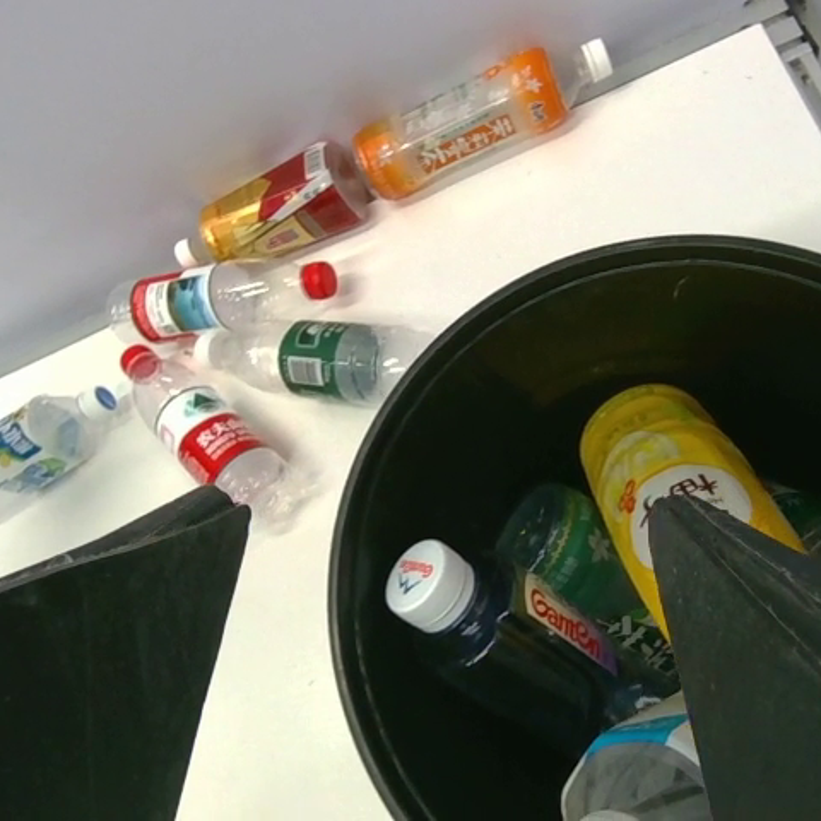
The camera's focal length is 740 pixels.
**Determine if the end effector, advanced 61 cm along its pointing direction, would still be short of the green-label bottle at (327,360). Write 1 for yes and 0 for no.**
0

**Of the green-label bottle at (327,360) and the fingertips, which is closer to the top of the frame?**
the green-label bottle at (327,360)

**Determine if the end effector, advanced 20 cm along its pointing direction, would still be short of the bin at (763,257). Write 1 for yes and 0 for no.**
0

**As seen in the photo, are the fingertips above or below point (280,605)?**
above

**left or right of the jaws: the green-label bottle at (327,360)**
left

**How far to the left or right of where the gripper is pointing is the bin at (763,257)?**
right by 10.7 cm

